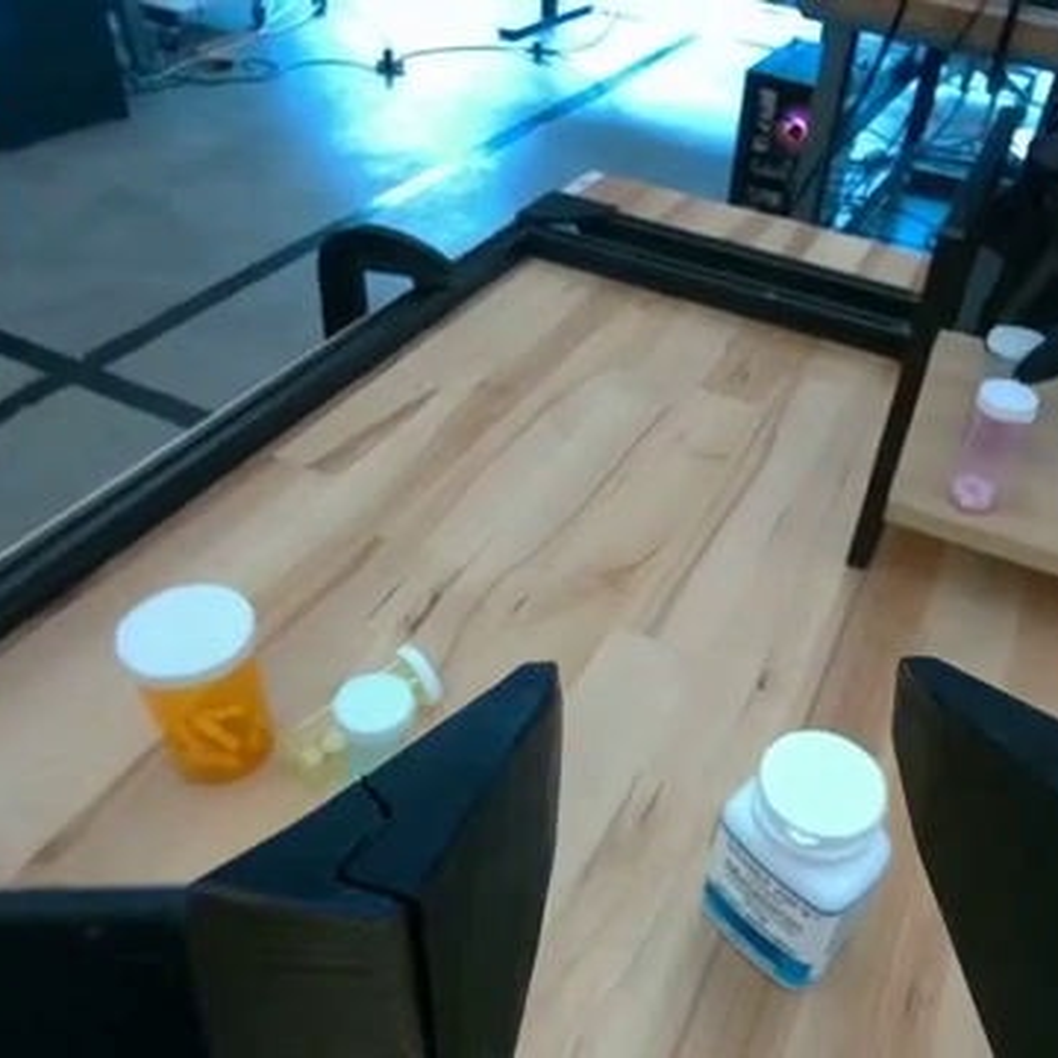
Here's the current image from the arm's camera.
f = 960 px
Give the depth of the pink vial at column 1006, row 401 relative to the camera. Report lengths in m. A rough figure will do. Its depth is about 0.42 m.
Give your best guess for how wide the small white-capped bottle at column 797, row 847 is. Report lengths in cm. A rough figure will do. I'd put it at 5 cm.
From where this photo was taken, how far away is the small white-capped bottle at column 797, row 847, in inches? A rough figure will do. Close to 11 in.
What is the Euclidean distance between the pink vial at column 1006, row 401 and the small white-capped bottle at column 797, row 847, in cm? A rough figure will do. Looks like 24 cm.
